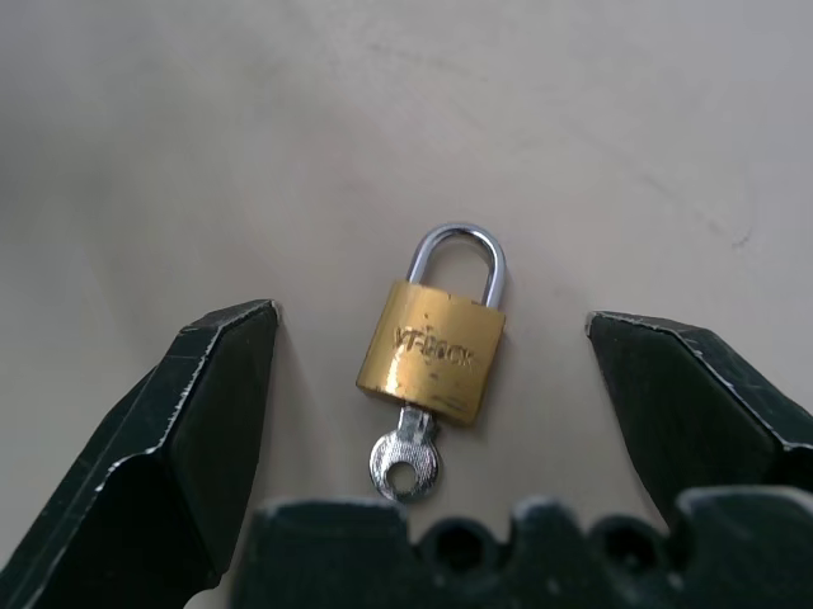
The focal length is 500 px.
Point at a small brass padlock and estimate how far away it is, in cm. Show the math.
Position in the image: (436, 339)
Edge pixels: (381, 491), (480, 229)
Size in the image = sqrt((480 - 381)^2 + (491 - 229)^2) = 280 px
True size: about 5.7 cm
Depth = focal length * true size / size in the image = 500 * 5.7 / 280 = 10.2 cm
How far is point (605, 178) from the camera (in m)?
0.118
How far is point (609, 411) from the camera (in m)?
0.098
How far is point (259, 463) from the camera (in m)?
0.095
